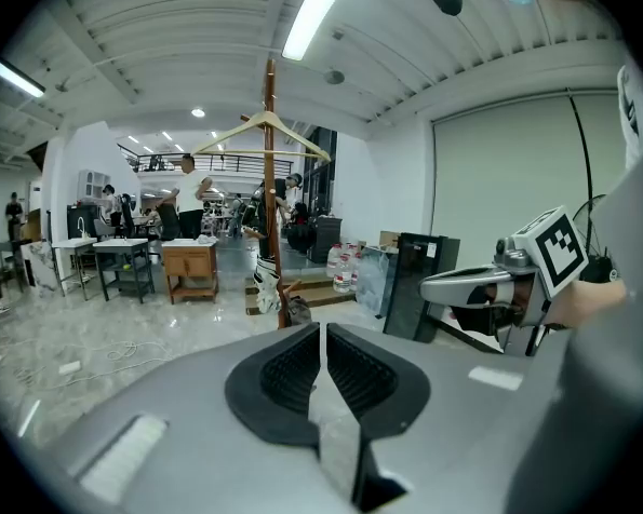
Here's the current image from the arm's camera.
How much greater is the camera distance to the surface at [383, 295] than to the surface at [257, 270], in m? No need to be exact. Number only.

1.3

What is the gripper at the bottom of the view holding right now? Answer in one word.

Nothing

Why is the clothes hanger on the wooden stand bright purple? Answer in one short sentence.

The hanger isn't purple; it is a pale wood or beige colour.

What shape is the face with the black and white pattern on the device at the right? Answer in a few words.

Roughly square

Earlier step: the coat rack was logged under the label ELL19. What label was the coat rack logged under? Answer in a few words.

ELL19

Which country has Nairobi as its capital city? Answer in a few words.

Kenya

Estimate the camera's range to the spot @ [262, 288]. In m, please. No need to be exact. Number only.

0.5

